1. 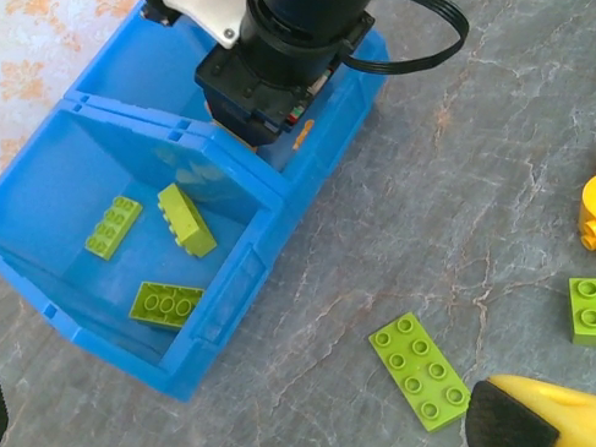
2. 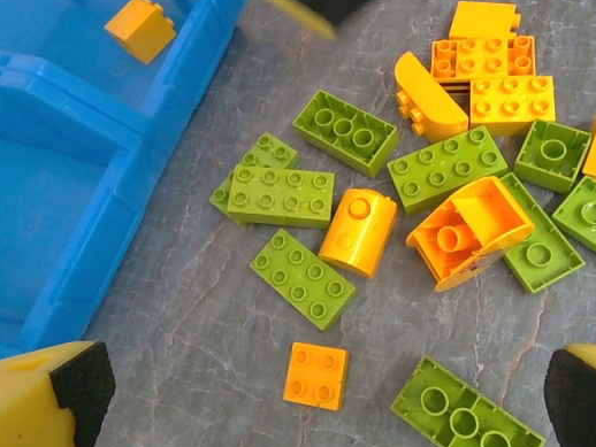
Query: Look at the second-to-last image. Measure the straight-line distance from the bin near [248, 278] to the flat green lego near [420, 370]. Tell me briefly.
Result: Roughly 4.8 inches.
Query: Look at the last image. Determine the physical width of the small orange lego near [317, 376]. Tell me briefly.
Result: Roughly 1.3 inches.
